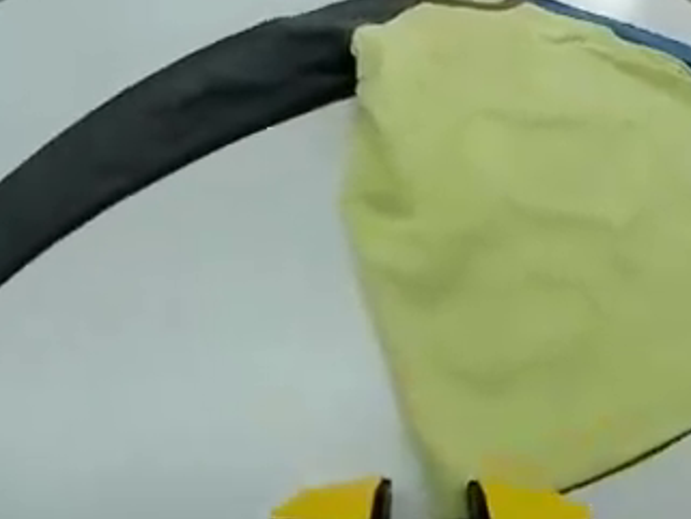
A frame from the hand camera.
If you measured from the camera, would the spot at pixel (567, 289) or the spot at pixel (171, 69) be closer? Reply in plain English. I'd say the spot at pixel (567, 289).
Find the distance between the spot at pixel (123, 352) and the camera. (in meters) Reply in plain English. Close to 0.159 m.
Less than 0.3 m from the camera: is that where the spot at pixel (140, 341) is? Yes.
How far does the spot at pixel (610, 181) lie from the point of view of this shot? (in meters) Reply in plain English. Roughly 0.200 m from the viewpoint.
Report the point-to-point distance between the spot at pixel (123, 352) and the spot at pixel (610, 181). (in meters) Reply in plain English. Just about 0.235 m.
